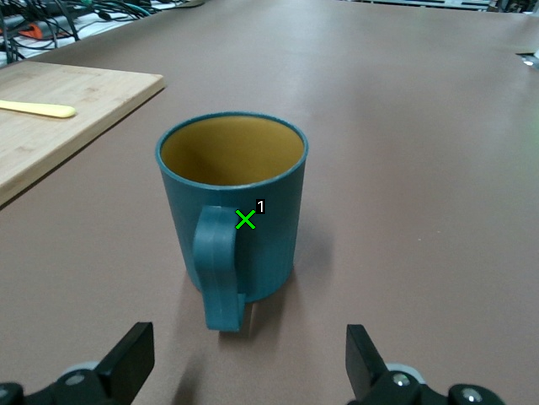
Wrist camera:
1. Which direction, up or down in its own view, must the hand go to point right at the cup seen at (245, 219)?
Up.
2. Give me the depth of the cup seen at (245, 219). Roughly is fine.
0.16 metres.
